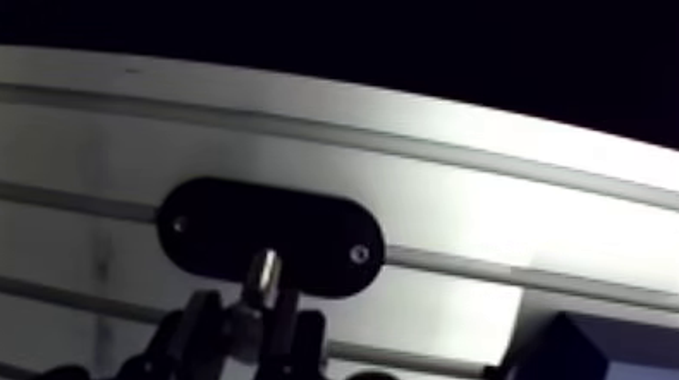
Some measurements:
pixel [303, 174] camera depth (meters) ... 0.298
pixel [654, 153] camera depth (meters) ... 0.288
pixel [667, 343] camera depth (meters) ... 0.266
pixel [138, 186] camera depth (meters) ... 0.303
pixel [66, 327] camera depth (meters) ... 0.313
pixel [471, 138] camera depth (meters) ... 0.292
